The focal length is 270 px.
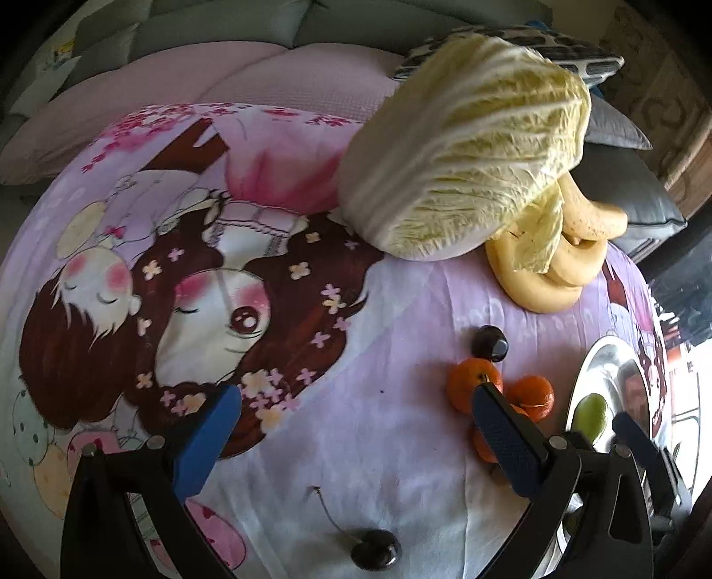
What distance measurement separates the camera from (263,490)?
12.4cm

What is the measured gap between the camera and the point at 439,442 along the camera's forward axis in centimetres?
15.3

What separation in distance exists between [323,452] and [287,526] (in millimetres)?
54

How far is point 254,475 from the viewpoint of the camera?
0.13m

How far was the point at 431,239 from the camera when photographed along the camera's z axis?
0.16 meters

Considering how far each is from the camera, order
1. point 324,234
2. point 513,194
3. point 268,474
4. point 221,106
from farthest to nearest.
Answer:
point 221,106
point 324,234
point 268,474
point 513,194

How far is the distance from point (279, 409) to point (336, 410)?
0.03 metres

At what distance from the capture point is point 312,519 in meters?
0.12

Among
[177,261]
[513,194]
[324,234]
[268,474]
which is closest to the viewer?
[513,194]

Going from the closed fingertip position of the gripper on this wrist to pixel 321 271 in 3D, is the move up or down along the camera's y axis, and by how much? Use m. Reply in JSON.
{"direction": "up", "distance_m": 0.059}

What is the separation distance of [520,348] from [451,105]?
0.19 m

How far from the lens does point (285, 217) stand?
19.8cm

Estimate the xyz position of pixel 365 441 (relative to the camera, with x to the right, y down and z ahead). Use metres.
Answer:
(0.006, 0.079, 0.147)

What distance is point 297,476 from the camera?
0.13m

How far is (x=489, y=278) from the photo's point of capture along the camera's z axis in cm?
21.2

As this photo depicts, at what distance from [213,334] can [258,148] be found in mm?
192

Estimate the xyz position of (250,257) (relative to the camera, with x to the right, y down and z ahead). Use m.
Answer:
(-0.072, -0.034, 0.178)

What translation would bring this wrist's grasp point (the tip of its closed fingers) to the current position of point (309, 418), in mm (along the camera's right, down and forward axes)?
(-26, 30, 16)

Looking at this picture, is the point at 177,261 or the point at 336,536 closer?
the point at 336,536

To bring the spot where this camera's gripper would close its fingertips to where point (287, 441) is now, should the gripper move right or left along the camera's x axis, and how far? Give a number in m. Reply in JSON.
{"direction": "left", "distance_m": 0.038}

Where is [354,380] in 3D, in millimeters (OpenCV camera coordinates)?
(0, 45, 161)

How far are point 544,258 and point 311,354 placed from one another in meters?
0.15

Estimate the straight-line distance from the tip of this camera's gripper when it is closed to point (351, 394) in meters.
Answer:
0.03

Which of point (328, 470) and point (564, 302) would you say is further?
point (564, 302)

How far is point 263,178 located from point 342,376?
17.9cm

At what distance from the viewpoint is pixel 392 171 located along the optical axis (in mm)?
127

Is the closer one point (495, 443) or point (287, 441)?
point (495, 443)
